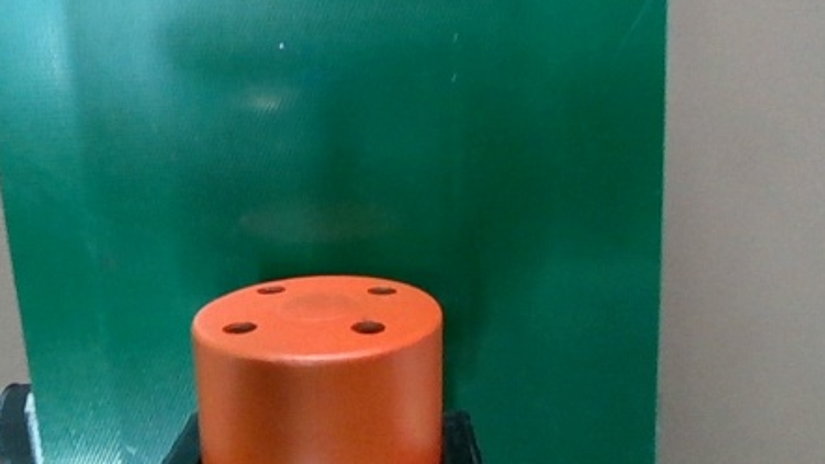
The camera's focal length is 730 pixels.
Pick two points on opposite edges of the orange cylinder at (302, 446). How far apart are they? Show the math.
Real size ≈ 4.3 cm
Edges: (200, 446), (443, 446)
Apparent size = 443 - 200 = 243 px
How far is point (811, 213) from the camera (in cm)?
24.8
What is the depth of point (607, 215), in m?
0.17
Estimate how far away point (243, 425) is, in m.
0.12
